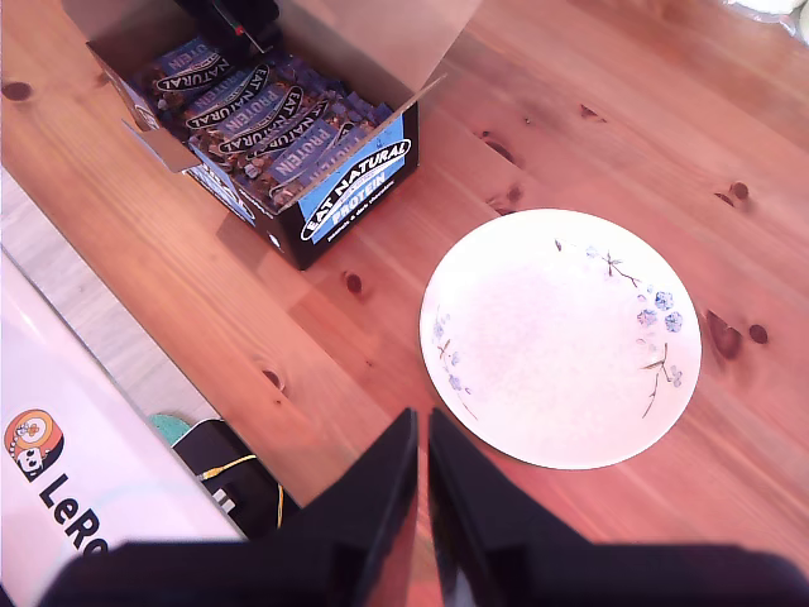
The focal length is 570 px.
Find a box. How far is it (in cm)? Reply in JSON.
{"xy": [383, 47], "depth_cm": 43.1}
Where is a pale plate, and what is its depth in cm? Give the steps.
Position in the image: (560, 328)
Edges: (434, 276), (686, 402)
Span in the image = sqrt((686 - 434)^2 + (402 - 276)^2) = 282 px
Actual span ≈ 19.4 cm
Depth = focal length * actual span / span in the image = 570 * 19.4 / 282 = 39.2 cm
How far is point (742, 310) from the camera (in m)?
0.444
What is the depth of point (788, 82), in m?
0.535
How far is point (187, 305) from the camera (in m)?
0.456
